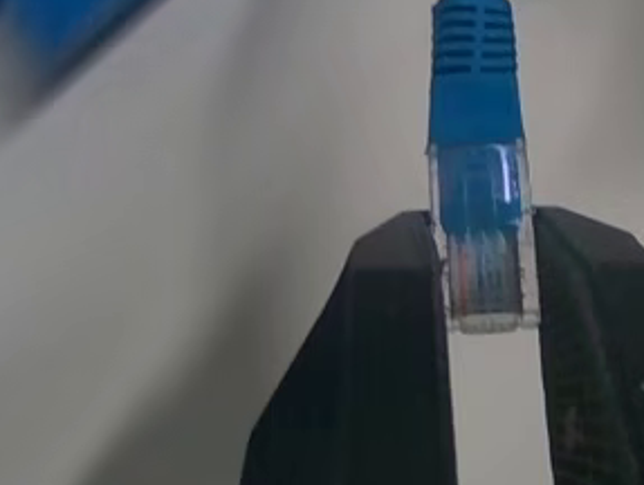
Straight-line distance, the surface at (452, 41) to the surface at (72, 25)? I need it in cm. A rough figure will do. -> Around 5 cm.
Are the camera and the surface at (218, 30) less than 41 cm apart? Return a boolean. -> True
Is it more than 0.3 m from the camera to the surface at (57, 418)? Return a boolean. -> False
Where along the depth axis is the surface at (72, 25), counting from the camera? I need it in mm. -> Around 124 mm.
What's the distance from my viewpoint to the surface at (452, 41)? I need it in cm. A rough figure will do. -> Around 10 cm.
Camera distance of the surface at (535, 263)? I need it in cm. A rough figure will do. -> Around 9 cm.
